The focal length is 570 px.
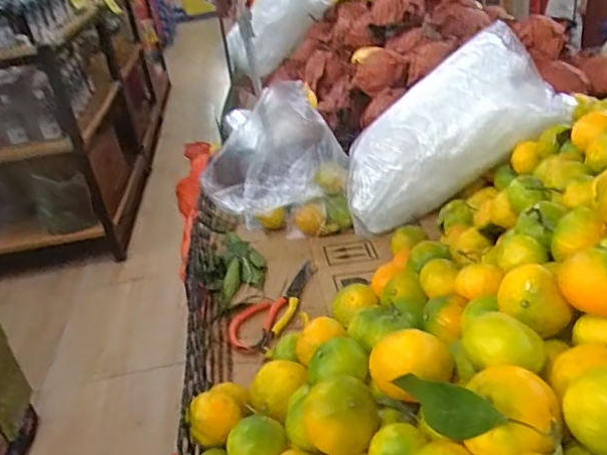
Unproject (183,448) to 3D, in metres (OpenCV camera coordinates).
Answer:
(-0.106, 0.197, 0.507)

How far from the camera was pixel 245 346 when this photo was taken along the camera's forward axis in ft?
2.355

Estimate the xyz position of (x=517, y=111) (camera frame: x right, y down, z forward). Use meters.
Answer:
(0.314, -0.170, 0.817)

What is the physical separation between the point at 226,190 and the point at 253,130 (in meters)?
0.118

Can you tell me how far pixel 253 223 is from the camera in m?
1.010

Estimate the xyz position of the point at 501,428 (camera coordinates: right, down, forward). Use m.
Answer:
(0.120, 0.122, 0.339)

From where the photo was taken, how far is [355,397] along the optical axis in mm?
422

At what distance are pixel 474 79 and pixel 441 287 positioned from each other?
38.3 cm

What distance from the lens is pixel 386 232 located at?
918mm

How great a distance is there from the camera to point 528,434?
1.094 ft

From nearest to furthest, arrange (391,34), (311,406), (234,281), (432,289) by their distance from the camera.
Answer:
(311,406), (432,289), (234,281), (391,34)

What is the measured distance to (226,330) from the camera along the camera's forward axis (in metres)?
0.736

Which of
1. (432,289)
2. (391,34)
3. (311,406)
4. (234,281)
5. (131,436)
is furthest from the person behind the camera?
(131,436)

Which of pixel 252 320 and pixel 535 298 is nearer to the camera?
pixel 535 298

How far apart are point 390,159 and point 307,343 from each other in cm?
39.9

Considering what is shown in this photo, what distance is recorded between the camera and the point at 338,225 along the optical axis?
92.9cm

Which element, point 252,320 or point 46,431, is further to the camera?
point 46,431

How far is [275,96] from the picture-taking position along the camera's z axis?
93.3 centimetres

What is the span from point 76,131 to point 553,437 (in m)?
2.519

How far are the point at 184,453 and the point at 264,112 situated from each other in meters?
0.588

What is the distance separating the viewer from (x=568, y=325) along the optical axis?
1.417 ft

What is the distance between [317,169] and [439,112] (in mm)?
206

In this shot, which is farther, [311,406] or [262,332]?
[262,332]
